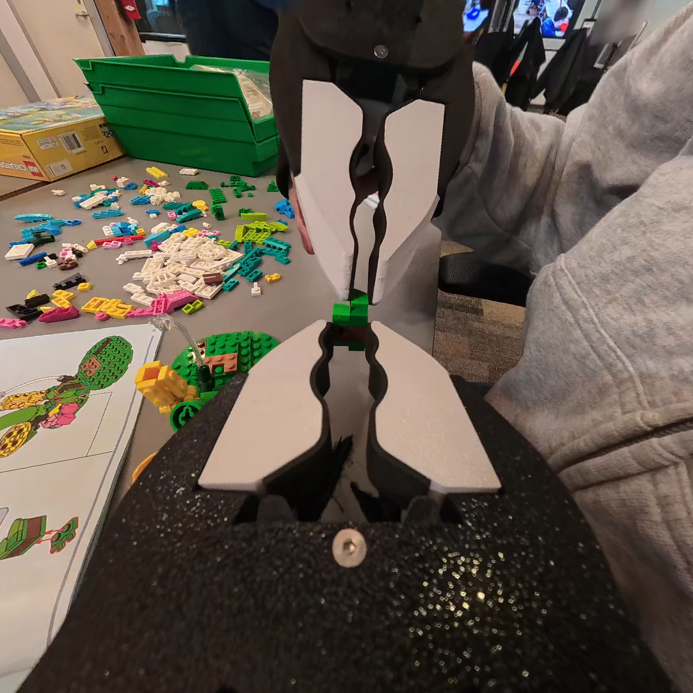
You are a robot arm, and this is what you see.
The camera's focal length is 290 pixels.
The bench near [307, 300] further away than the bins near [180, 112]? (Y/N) N
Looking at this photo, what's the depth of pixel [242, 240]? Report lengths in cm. 33.4
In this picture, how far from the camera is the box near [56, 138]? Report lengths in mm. 436
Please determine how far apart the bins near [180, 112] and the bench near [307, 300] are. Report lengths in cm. 41.6
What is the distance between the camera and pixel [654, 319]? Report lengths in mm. 109
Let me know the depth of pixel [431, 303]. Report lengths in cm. 27.4
